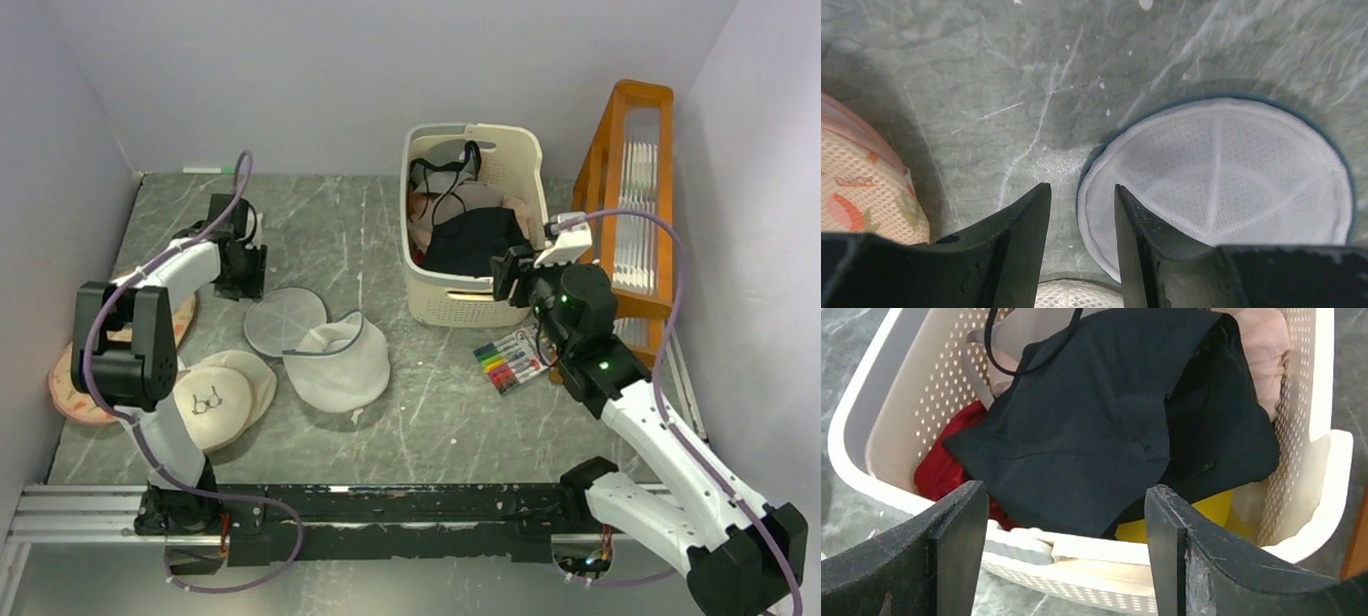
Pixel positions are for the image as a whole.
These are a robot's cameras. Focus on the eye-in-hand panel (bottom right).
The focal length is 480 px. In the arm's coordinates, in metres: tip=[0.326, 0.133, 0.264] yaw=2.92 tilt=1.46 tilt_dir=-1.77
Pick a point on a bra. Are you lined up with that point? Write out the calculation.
Bra: at (1126, 414)
Where the gripper would land if lowered straight down: (1089, 560)
Offset right in the picture ≈ 0.019 m
Offset up in the picture ≈ 0.081 m
Picture right, in the arm's axes = (cos(yaw), sin(yaw)) = (cos(2.92), sin(2.92)) = (-0.976, 0.220)
Picture up, in the arm's axes = (-sin(yaw), cos(yaw)) = (-0.220, -0.976)
Move = offset right · picture right + offset up · picture up = 0.019 · (-0.976, 0.220) + 0.081 · (-0.220, -0.976) = (-0.036, -0.075) m
Target = tip + move = (0.326, 0.133) + (-0.036, -0.075) = (0.290, 0.058) m
Distance to move = √((-0.036)² + (-0.075)²) = 0.083 m
Lined up (within 0.02 m)? 0.083 ≥ 0.02, so no
